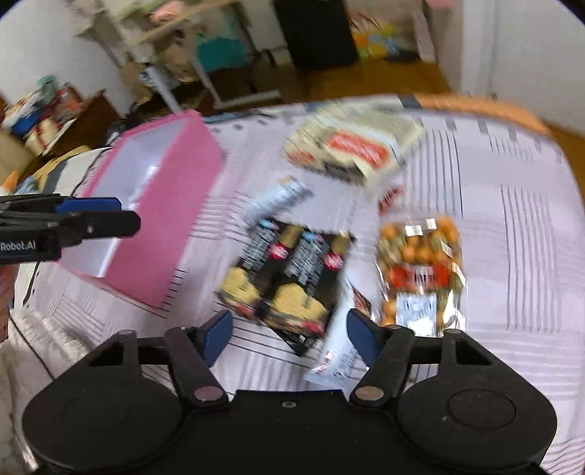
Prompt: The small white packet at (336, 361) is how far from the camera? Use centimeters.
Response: 21.2 centimeters

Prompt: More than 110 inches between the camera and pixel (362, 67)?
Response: no

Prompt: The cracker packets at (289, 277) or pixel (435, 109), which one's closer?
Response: the cracker packets at (289, 277)

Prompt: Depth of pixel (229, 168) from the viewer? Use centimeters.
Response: 40.2 centimeters

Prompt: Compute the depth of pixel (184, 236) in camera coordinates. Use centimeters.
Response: 35.3 centimeters

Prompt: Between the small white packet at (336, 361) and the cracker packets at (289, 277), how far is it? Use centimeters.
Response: 8.9 centimeters

